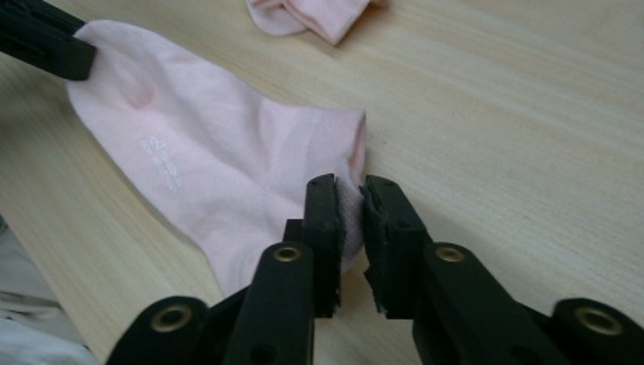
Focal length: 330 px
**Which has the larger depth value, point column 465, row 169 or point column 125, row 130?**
point column 125, row 130

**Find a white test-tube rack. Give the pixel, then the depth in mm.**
not in view

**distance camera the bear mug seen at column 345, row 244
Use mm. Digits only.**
not in view

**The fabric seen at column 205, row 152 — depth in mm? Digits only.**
150

